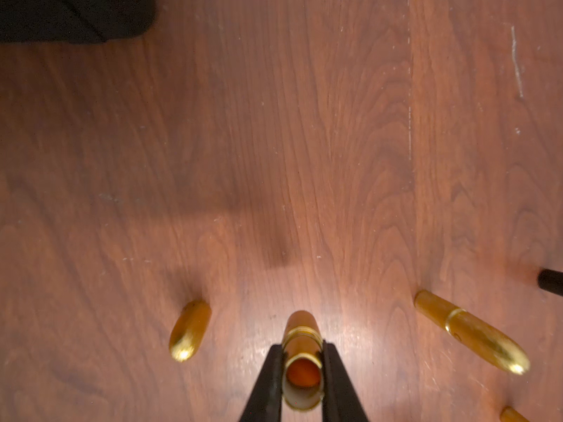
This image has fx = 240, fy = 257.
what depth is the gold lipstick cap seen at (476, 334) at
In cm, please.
14.4
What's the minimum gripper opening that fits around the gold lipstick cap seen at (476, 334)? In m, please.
0.018
